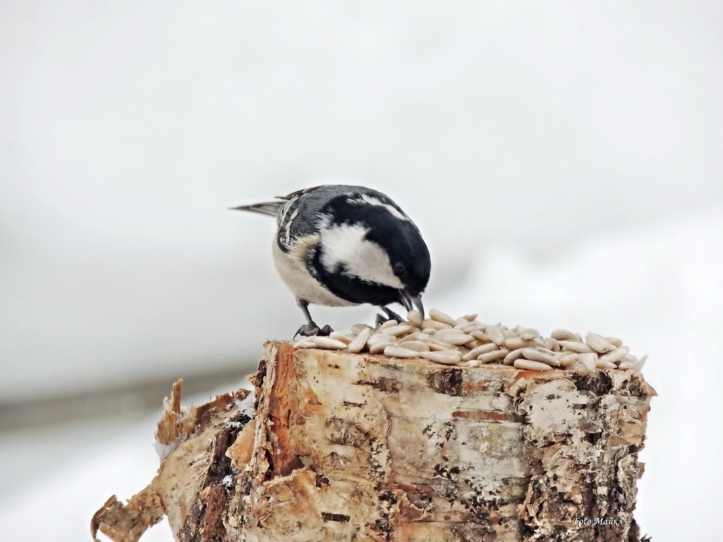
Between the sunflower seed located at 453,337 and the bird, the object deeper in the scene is the bird.
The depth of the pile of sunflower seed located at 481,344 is 26.6 centimeters.
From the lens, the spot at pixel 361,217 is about 32.5 centimeters away.
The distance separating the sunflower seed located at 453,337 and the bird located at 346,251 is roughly 7.2 centimeters.
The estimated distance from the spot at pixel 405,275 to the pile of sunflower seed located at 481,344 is 5.1 centimeters.
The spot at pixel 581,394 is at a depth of 24.7 centimeters.
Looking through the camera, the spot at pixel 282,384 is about 25.9 centimeters away.
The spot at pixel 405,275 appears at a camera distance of 31.1 centimeters.
